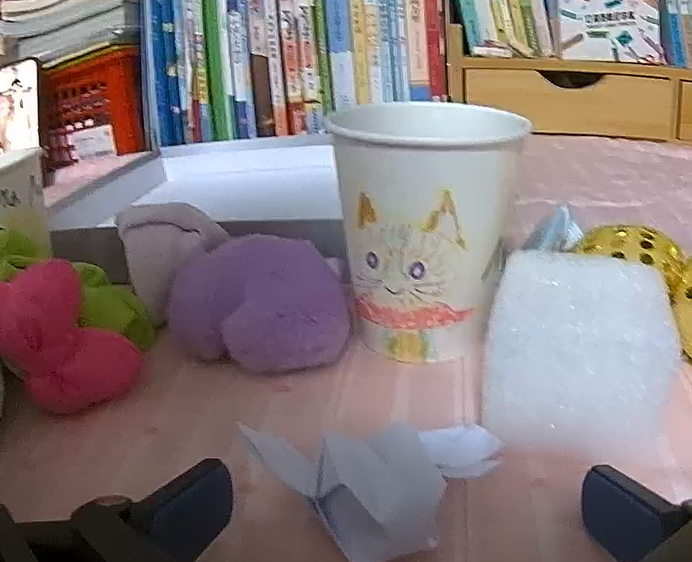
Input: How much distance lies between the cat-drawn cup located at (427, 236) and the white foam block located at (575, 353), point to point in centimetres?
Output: 6.6
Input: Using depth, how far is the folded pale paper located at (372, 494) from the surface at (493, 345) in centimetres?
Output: 6.1
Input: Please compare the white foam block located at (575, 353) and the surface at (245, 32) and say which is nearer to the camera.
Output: white foam block located at (575, 353)
